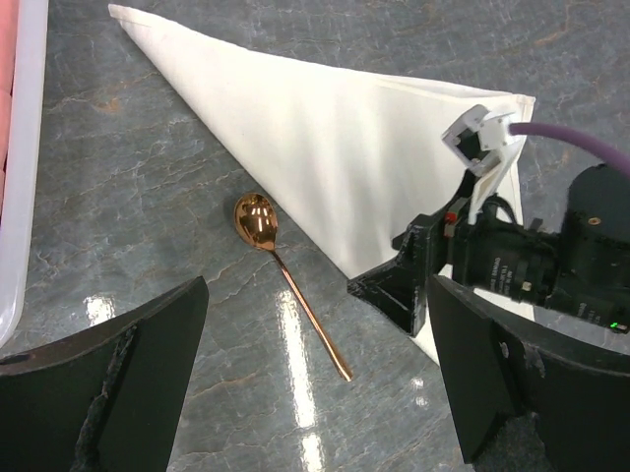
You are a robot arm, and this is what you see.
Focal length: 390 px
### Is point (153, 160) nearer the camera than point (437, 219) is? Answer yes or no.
no

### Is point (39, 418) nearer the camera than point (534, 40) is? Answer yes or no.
yes

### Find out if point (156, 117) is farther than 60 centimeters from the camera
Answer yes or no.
no

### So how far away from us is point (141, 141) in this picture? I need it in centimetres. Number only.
33.6

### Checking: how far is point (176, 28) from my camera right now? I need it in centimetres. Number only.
35.0

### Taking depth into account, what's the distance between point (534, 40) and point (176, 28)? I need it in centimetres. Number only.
48.5

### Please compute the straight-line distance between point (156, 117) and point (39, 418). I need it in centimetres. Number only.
32.8

